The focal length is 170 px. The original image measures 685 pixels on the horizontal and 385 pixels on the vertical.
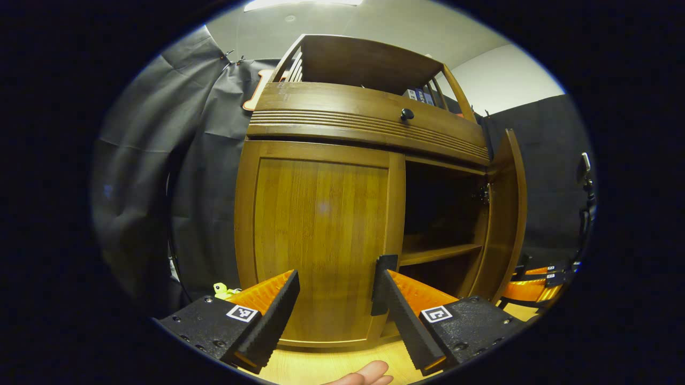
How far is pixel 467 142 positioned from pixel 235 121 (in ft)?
2.774

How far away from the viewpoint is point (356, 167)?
0.840 ft

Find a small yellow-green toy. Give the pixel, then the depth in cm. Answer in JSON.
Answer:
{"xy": [224, 290], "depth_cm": 27.9}

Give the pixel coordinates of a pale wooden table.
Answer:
(321, 363)

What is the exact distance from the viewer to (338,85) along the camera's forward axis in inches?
10.61

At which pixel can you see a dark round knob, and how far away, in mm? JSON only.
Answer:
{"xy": [408, 114], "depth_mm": 261}

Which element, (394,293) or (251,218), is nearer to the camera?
(394,293)

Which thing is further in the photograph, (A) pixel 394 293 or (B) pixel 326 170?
(B) pixel 326 170

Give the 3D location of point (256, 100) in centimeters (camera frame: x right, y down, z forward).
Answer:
(-40.2, -50.2, 61.0)

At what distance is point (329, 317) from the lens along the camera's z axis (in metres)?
0.237

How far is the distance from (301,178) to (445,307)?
0.777 feet

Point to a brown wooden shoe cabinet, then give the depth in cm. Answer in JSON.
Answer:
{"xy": [369, 133], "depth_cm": 25.9}

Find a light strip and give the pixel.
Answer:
(299, 2)

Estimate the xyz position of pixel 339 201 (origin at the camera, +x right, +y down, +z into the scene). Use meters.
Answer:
(-0.004, 0.011, 0.250)

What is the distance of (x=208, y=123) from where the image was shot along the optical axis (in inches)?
18.08

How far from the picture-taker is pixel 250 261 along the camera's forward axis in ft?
0.703

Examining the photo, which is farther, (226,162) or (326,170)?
(226,162)

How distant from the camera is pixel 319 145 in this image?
24.6 centimetres

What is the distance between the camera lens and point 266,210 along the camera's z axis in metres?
0.229

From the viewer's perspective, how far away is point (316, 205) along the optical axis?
0.244 m

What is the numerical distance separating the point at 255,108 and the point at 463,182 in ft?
1.831

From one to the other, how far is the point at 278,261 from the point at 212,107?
0.710 m
